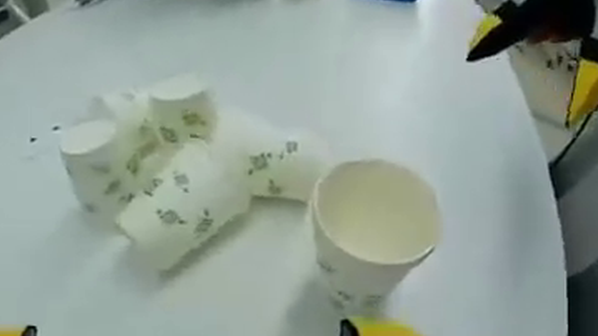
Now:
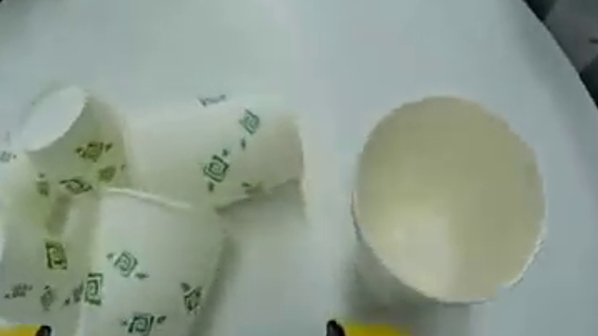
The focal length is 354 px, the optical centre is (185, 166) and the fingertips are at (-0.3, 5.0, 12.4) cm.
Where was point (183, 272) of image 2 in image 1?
[210, 203]
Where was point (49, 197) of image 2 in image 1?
[141, 137]
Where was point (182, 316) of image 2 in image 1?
[194, 230]
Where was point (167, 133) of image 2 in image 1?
[242, 129]
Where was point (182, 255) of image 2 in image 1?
[215, 194]
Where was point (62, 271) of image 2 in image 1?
[132, 177]
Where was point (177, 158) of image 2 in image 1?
[238, 146]
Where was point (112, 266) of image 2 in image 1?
[172, 178]
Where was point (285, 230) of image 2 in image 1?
[285, 227]
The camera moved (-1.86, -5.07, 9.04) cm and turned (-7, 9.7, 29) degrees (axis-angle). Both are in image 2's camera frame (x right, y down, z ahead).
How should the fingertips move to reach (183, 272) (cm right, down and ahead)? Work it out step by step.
Match in image 1: (210, 203)
Lens distortion: small
With the camera's turn undone = (210, 203) rotated by (7, -9.7, -29) degrees = (156, 160)
Disparity in y = 160 - 272 = -112 px
Pixels from centre = 160 - 166 = -6 px
Depth = (focal length * move down - pixels from centre * move ahead) / disparity = (354 * (-5.07) - (-6) * 9.04) / (-112) = (-1794.78 - (-54.24)) / (-112) = -1740.54 / (-112) = 15.5 cm
Right of the camera ~ -0.1 cm
Down from the camera ~ 4.8 cm
From the fingertips = (right, down, depth) - fingertips = (-0.1, 4.8, 15.5) - (-0.3, 5.0, 12.4) = (0.2, -0.2, 3.1) cm
Is that point where the fingertips would close? no
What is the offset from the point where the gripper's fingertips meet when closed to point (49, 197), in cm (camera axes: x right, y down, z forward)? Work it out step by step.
Match in image 1: (141, 137)
Lens distortion: small
With the camera's turn undone = (141, 137) rotated by (7, -9.7, -29) degrees = (59, 135)
Disparity in y = 135 - 197 = -62 px
Pixels from centre = 135 - 166 = -31 px
Depth = (focal length * move down - pixels from centre * move ahead) / disparity = (354 * (-5.07) - (-31) * 9.04) / (-62) = (-1794.78 - (-280.24)) / (-62) = -1514.54 / (-62) = 24.4 cm
Right of the camera ~ -9.9 cm
Down from the camera ~ 2.2 cm
From the fingertips = (right, down, depth) - fingertips = (-9.9, 2.2, 24.4) - (-0.3, 5.0, 12.4) = (-9.6, -2.8, 12.0) cm
Is that point where the fingertips would close? no
